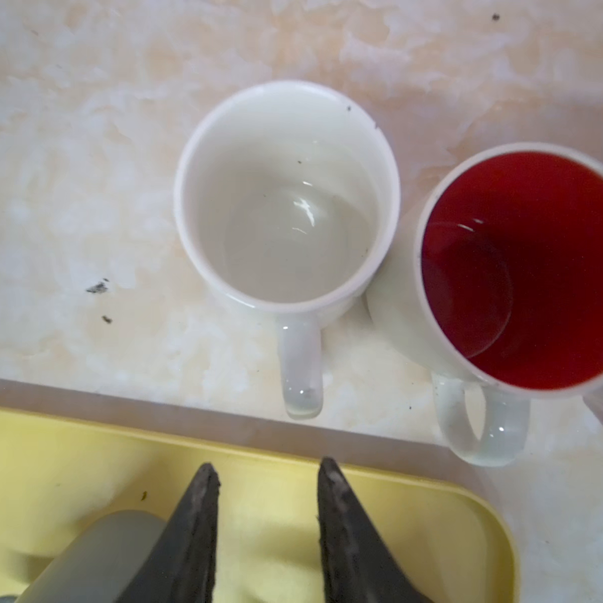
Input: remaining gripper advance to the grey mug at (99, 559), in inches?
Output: Around 0.9 in.
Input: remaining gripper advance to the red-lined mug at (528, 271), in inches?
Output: Around 3.8 in.
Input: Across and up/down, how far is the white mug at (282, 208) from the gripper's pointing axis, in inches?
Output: 0.3 in right and 1.5 in up.
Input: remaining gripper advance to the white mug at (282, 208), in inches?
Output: Around 5.7 in.
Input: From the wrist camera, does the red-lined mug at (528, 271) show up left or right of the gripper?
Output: Right.
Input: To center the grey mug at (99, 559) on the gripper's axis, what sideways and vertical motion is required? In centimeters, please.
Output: 7.7 cm left and 8.3 cm down.
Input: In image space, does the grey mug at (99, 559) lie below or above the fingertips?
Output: Below.
